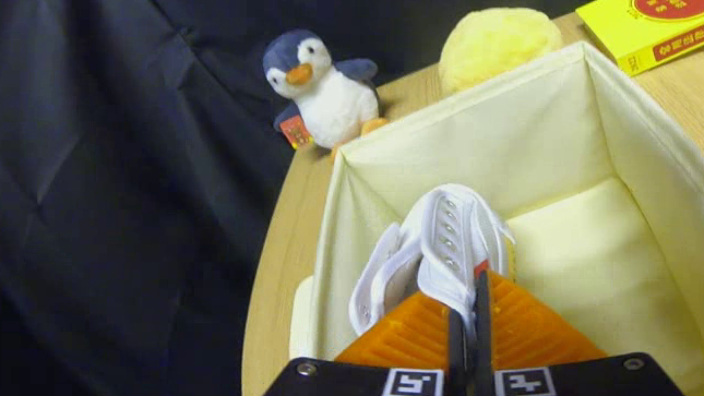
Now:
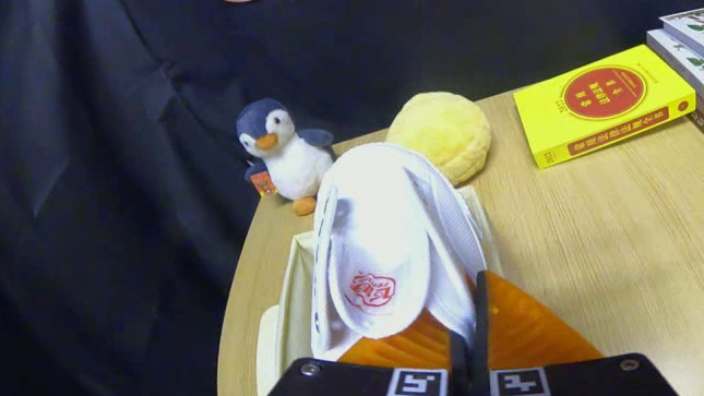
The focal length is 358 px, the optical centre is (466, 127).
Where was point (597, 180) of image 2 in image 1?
[691, 83]
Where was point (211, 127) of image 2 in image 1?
[235, 90]
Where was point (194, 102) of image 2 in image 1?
[216, 65]
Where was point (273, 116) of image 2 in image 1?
[306, 45]
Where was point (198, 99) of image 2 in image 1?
[220, 63]
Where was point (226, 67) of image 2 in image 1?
[250, 23]
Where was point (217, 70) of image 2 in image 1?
[241, 28]
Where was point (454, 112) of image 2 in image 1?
[519, 17]
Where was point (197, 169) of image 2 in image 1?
[222, 140]
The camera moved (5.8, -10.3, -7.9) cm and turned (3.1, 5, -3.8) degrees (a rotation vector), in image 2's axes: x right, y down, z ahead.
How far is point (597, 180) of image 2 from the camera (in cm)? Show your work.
Match in image 1: (691, 83)
Lens distortion: too large to triangulate
Estimated depth ≈ 46.5 cm
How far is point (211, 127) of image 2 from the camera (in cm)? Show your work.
Match in image 1: (235, 90)
Lens distortion: too large to triangulate
Estimated depth ≈ 81.9 cm
